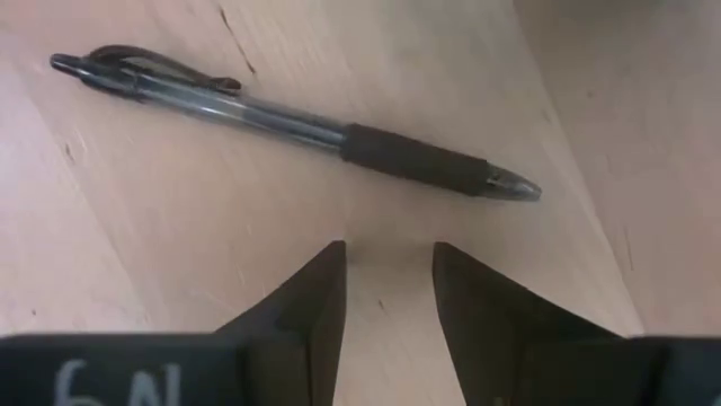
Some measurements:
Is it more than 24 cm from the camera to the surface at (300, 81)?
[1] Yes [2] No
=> 2
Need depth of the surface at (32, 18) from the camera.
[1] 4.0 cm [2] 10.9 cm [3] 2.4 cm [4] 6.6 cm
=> 2
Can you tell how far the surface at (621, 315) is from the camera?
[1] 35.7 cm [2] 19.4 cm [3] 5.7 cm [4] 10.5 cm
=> 4
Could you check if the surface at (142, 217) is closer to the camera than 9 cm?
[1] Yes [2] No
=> 2
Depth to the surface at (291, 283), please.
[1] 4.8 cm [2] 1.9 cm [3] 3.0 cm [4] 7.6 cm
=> 4
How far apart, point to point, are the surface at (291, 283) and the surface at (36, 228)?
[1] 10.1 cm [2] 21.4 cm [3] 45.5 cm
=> 1
